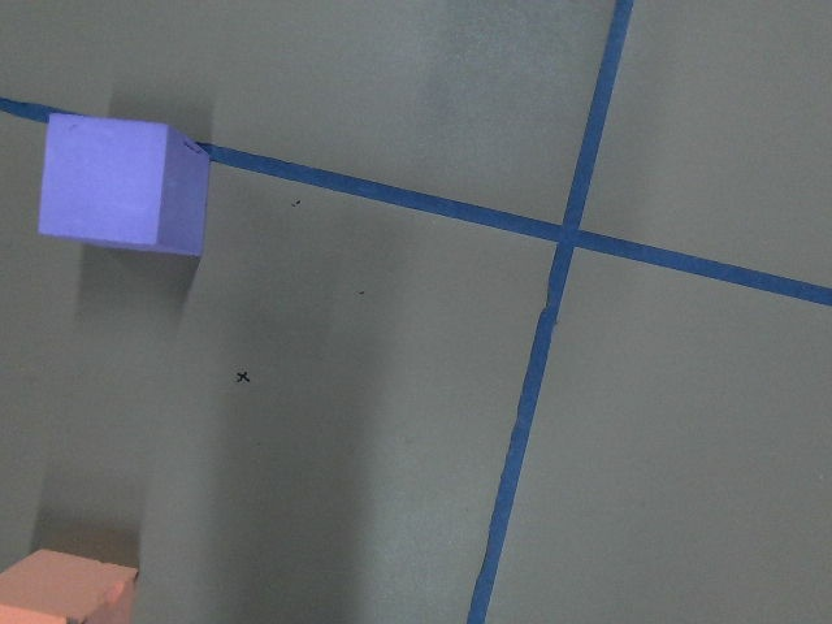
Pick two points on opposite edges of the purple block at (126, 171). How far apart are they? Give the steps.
Actual size ~ 6.1 cm
Opposite edges: (119, 246), (131, 121)
Apparent size = sqrt((131 - 119)**2 + (246 - 121)**2) = 126 px
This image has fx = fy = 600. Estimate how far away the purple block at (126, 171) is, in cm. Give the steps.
Distance from the camera = focal length * actual size / apparent size = 600 * 6.1 / 126 = 29.0 cm
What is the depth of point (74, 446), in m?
0.352
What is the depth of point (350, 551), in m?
0.352
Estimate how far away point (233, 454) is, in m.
0.352
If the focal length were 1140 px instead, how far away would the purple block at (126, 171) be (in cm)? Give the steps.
Distance from the camera = focal length * actual size / apparent size = 1140 * 6.1 / 126 = 55.2 cm
